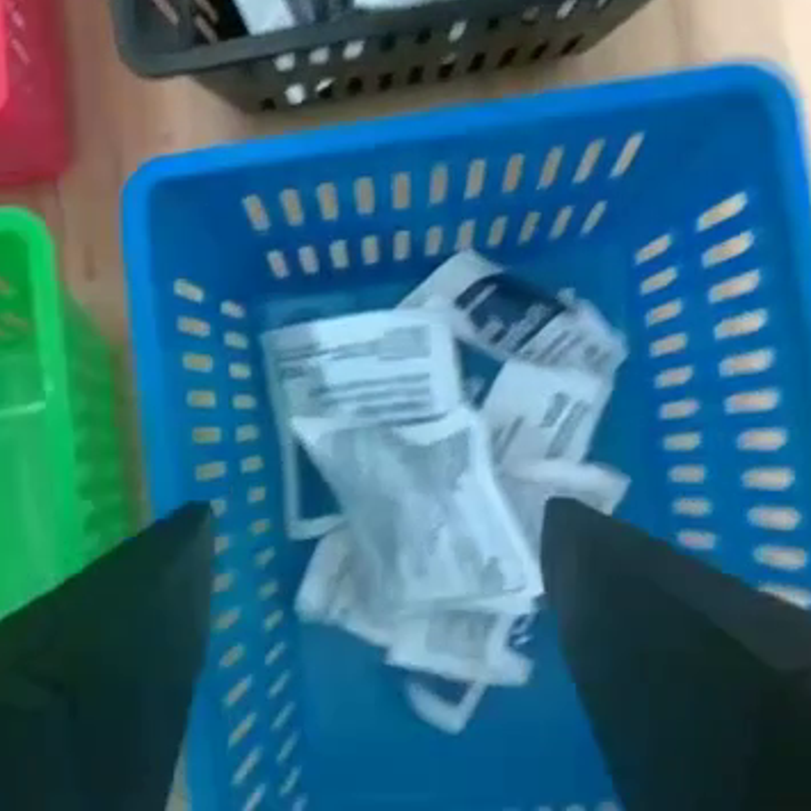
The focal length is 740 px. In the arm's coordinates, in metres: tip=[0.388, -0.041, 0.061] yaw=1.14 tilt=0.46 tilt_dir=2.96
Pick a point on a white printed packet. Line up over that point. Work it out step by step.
White printed packet: at (444, 551)
Where the gripper would land: (395, 509)
Gap right in the picture ≈ 0.010 m
Gap up in the picture ≈ -0.009 m
Picture right, in the arm's axes = (cos(yaw), sin(yaw)) = (cos(1.14), sin(1.14)) = (0.418, 0.909)
Picture up, in the arm's axes = (-sin(yaw), cos(yaw)) = (-0.909, 0.418)
Move = gap right × picture right + gap up × picture up = 0.010 × (0.418, 0.909) + (-0.009) × (-0.909, 0.418) = (0.012, 0.005) m
New position = tip + move = (0.388, -0.041) + (0.012, 0.005) = (0.400, -0.036) m
Length of the move = √(0.012² + 0.005²) = 0.013 m
Lined up already (within 0.02 m)? 0.013 < 0.02, so yes
